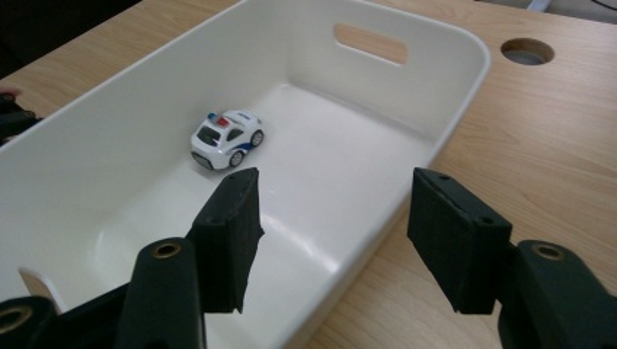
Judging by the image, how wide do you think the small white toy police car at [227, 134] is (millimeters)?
43
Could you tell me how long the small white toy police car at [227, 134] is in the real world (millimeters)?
60
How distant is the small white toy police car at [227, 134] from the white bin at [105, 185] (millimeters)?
99
